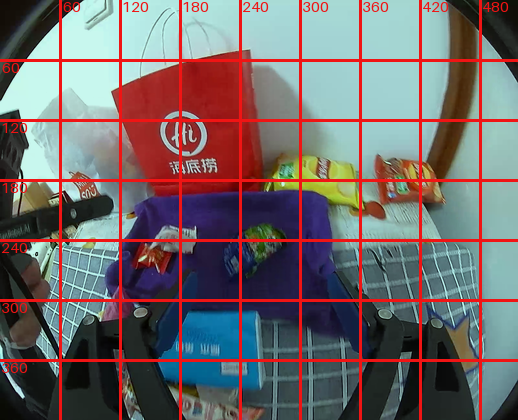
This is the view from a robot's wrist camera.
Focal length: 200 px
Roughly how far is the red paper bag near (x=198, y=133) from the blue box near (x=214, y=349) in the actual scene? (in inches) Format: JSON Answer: {"answer_in": 11.6}
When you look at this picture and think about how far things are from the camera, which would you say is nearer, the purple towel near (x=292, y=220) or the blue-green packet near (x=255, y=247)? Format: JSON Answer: {"answer": "blue-green packet"}
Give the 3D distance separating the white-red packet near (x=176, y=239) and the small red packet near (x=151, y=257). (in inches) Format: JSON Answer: {"answer_in": 2.1}
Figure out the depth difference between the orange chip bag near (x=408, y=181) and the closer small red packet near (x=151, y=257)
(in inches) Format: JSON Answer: {"answer_in": 2.8}
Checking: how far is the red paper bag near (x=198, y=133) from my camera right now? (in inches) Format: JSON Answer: {"answer_in": 11.1}
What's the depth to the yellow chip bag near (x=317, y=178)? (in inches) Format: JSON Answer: {"answer_in": 14.3}
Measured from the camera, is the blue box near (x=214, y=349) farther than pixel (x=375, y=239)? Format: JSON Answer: {"answer": false}
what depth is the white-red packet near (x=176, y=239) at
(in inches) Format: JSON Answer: {"answer_in": 11.9}
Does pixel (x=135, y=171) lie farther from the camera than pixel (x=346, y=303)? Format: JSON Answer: {"answer": true}
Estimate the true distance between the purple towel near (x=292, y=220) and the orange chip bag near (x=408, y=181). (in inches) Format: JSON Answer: {"answer_in": 11.3}
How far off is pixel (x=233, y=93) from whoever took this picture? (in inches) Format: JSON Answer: {"answer_in": 9.0}
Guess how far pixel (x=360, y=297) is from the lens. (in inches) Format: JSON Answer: {"answer_in": 3.1}
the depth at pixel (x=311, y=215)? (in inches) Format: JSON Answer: {"answer_in": 12.4}
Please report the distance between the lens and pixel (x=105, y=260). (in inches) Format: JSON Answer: {"answer_in": 11.8}
